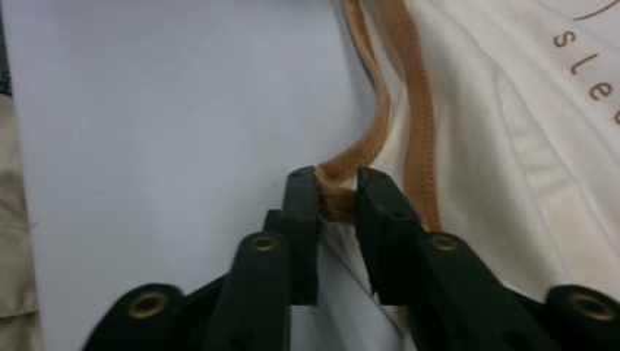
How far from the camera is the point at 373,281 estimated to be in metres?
0.08

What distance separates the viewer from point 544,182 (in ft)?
0.36

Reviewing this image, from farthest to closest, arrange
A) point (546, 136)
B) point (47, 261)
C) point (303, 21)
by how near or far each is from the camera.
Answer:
point (303, 21)
point (546, 136)
point (47, 261)

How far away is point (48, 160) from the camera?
11.0 centimetres

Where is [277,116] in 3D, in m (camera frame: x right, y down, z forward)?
(-0.012, -0.023, 0.124)

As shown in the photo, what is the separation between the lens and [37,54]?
125mm

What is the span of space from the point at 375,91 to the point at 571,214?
7.9cm

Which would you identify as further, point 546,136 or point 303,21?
point 303,21

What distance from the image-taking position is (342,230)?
96 millimetres

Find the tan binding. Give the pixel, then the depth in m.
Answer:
(337,192), 0.097 m

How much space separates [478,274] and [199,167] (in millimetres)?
92

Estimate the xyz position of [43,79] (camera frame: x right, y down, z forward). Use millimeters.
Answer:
(-102, -37, 121)

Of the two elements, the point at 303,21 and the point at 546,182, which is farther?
the point at 303,21

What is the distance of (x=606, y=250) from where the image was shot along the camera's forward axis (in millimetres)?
100

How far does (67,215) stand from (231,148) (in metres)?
0.06

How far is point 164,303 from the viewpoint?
5.7 centimetres

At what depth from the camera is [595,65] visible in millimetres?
146

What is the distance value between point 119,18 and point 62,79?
0.117 ft
